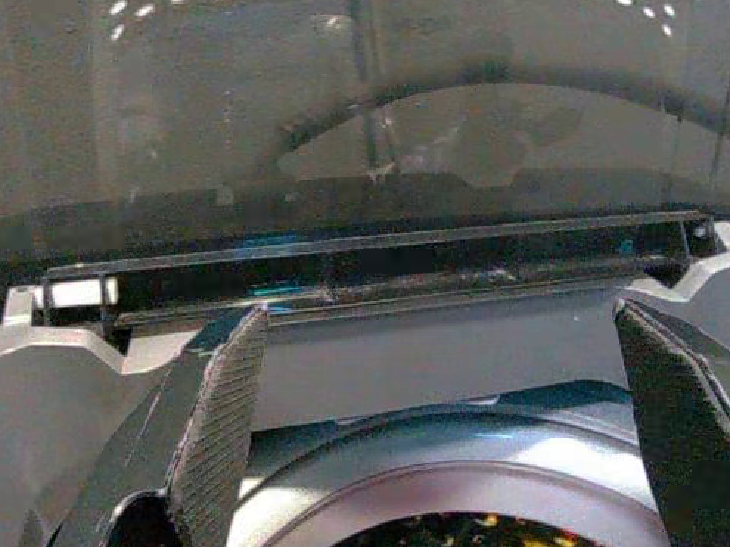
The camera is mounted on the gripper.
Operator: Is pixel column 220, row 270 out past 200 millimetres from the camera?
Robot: yep
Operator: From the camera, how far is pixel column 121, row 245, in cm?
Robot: 29.3
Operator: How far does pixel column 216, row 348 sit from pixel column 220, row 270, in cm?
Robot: 21.5
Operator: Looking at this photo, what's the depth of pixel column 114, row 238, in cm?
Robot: 29.0
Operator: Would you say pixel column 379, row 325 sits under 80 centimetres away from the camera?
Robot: yep
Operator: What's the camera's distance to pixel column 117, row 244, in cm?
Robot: 29.2
